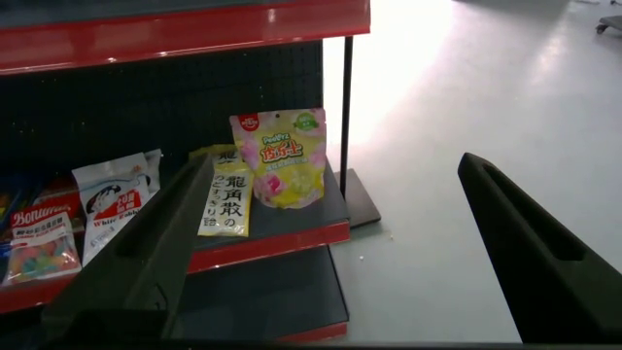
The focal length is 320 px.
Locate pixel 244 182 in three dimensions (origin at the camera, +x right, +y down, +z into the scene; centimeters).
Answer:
(-14.8, 1.1, 70.4)

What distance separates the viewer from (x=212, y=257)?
619 mm

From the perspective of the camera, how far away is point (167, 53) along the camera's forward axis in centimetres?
32.3

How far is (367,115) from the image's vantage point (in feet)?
5.56

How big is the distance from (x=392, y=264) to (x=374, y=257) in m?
0.07

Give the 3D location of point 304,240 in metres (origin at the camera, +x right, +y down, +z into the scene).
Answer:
(-0.015, 0.129, 0.651)

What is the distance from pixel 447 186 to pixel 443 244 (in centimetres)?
30.5

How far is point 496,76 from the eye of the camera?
6.438 ft

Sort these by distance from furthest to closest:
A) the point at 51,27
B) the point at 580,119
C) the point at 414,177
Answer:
the point at 580,119, the point at 414,177, the point at 51,27

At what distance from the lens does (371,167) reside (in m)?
1.46

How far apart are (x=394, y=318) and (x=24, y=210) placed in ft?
3.28

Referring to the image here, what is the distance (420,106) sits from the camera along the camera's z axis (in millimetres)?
1753

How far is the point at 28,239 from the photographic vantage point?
60.2cm

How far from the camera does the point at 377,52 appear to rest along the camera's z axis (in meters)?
2.09

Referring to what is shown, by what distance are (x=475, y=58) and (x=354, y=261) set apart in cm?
169.1

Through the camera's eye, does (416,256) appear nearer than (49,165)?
No

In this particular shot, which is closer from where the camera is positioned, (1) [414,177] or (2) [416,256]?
(2) [416,256]

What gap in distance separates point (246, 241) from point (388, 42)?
1.98 m

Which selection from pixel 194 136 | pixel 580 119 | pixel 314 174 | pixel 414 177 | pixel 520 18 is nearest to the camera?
pixel 314 174

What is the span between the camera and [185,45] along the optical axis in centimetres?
32.3

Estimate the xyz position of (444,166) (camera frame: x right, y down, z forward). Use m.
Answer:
(0.609, -0.048, 1.476)

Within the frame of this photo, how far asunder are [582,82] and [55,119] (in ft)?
8.48

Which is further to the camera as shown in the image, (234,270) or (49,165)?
(234,270)
